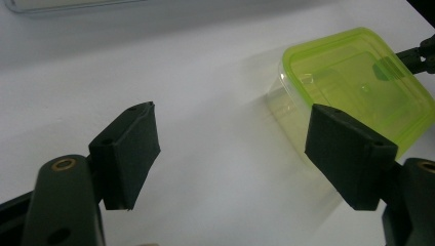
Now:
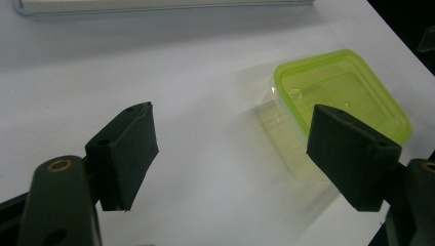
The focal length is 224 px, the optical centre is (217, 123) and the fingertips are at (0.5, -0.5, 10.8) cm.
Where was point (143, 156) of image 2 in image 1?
[145, 155]
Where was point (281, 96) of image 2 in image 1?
[291, 83]
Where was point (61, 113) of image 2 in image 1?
[61, 112]
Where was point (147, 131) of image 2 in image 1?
[149, 131]
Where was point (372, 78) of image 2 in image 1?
[391, 57]
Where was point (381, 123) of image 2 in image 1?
[402, 105]
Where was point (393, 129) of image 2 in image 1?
[416, 112]
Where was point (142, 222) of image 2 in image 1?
[146, 221]
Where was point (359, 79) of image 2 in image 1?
[376, 59]
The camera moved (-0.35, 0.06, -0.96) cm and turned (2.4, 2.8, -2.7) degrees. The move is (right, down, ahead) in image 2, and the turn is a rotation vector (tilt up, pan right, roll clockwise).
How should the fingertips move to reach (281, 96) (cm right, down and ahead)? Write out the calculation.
In image 1: (291, 83)
Lens distortion: small
With the camera's turn undone = (291, 83) rotated by (-2.4, -2.8, 2.7) degrees = (280, 96)
Disparity in x = 280 - 281 = -1 px, too small to triangulate
Depth by eye ≈ 17.2 cm
Right of the camera = (x - centre x) × depth / focal length = (281 - 217) × 17.2 / 224 = 4.9 cm
Down from the camera = (y - centre y) × depth / focal length = (96 - 123) × 17.2 / 224 = -2.1 cm
Offset = (right, down, depth) - fingertips = (4.9, -2.1, 17.2) - (0.5, -0.5, 10.8) = (4.4, -1.6, 6.4) cm
If I closed now, would that point be between the fingertips? no
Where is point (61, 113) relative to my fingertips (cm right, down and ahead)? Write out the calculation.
In image 1: (61, 112)
Lens distortion: small
With the camera's turn undone = (61, 112) rotated by (-2.4, -2.8, 2.7) degrees = (45, 113)
Disparity in x = 45 - 61 = -16 px
Pixels from centre = 45 - 217 = -172 px
Depth = (focal length × move right - pixels from centre × move ahead) / disparity = (224 × (-0.35) - (-172) × (-0.96)) / (-16) = (-78.4 - 165.12) / (-16) = -243.52 / (-16) = 15.2 cm
Right of the camera ≈ -10.8 cm
Down from the camera ≈ -0.7 cm
Offset = (right, down, depth) - fingertips = (-10.8, -0.7, 15.2) - (0.5, -0.5, 10.8) = (-11.3, -0.2, 4.4) cm
If I closed now, would that point be between the fingertips? no
